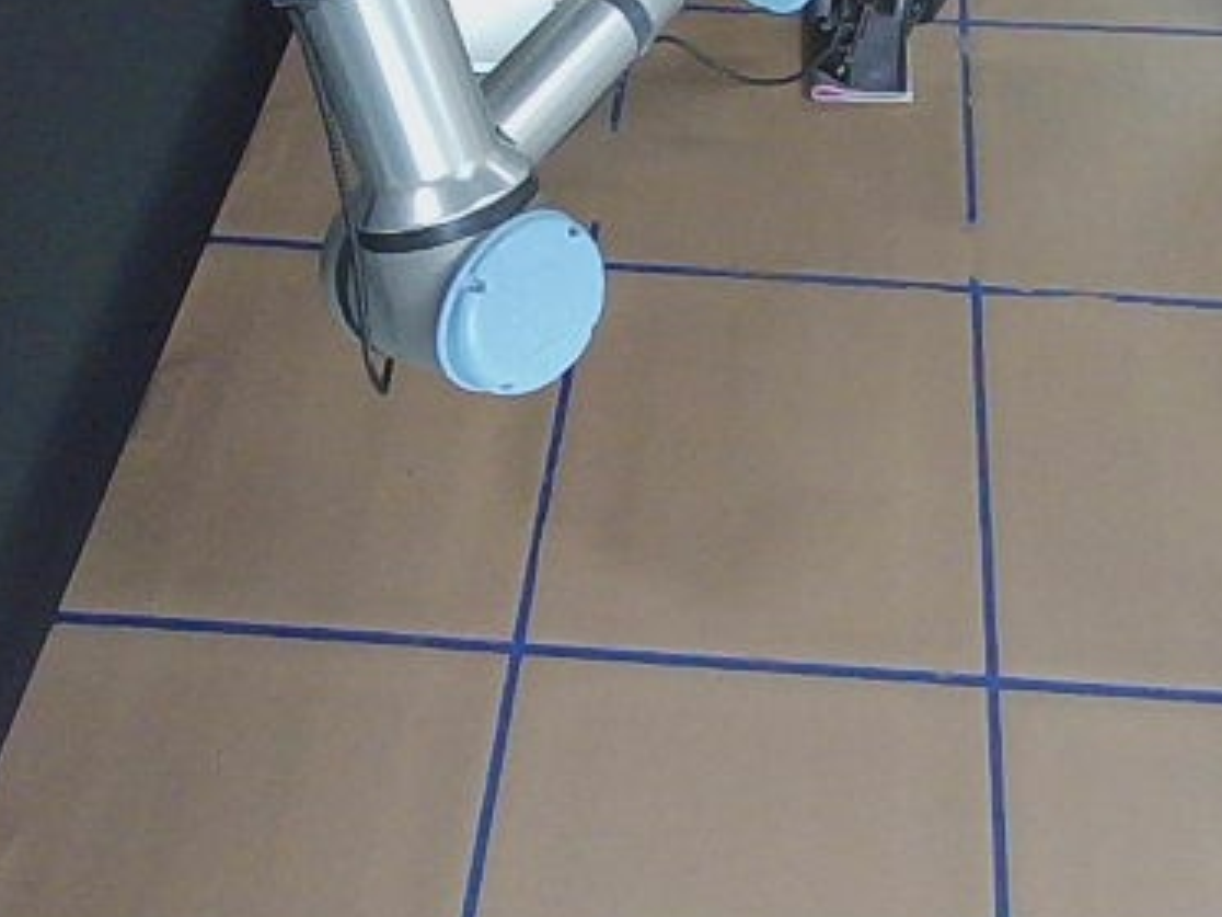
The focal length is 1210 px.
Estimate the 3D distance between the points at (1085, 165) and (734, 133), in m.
0.389
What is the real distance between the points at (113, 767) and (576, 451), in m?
0.447
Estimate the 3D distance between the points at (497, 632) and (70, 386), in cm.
53.7
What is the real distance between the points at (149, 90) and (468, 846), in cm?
86.7
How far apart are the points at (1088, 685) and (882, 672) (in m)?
0.170
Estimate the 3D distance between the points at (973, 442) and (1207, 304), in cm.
29.9
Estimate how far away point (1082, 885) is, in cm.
91.6
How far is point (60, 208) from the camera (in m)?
1.156
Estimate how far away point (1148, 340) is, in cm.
119.9
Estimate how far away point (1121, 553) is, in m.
1.071
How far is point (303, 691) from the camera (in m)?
1.002
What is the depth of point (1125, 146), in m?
1.351
